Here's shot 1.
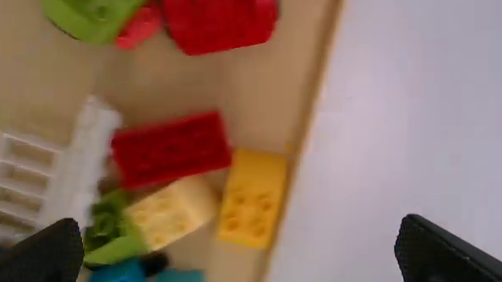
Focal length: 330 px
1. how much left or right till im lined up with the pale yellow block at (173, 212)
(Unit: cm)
3.9 centimeters to the left
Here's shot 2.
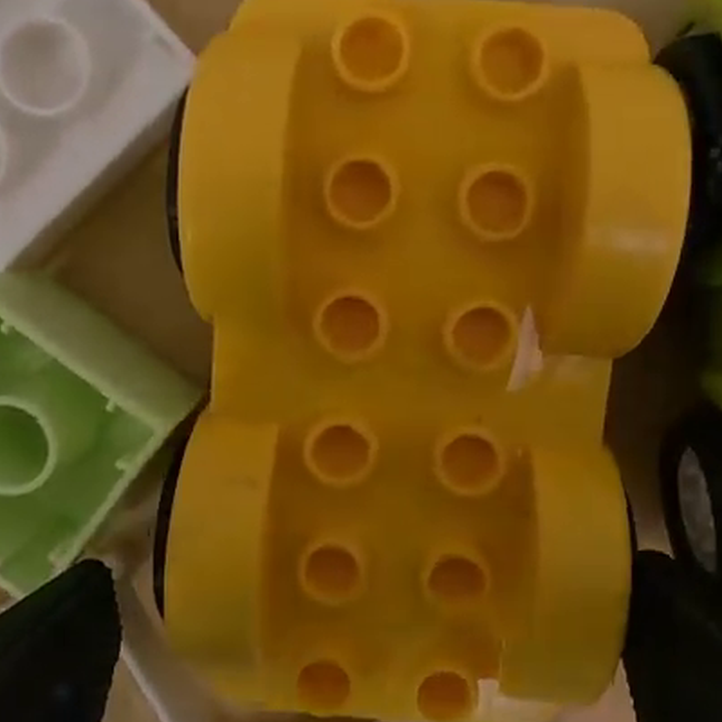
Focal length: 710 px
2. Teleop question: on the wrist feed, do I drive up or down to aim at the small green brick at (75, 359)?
up
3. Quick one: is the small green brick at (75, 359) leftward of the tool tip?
yes
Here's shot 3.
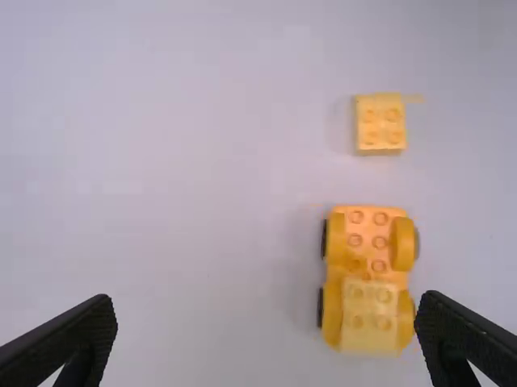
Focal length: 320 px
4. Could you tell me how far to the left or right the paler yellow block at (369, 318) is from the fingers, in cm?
6.2 centimeters to the right
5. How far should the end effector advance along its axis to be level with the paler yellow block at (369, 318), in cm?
6.6 centimeters
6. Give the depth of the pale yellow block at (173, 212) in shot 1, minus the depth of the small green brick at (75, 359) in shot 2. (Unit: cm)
10.5 centimeters
